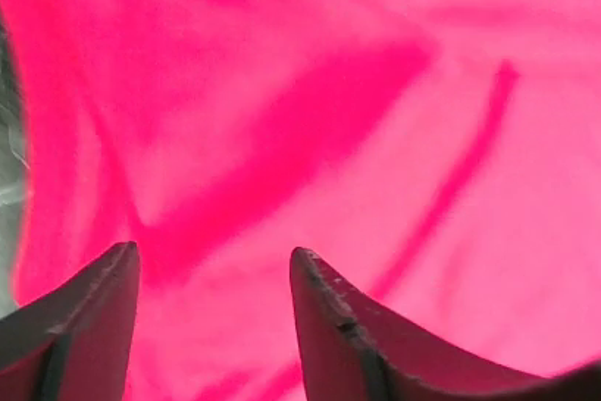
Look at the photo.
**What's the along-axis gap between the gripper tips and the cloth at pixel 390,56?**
Roughly 15.3 cm ahead of the tips.

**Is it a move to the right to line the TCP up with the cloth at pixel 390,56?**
Yes.

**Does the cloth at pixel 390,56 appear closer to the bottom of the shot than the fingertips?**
No.

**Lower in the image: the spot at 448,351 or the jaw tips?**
The spot at 448,351 is lower in the image.

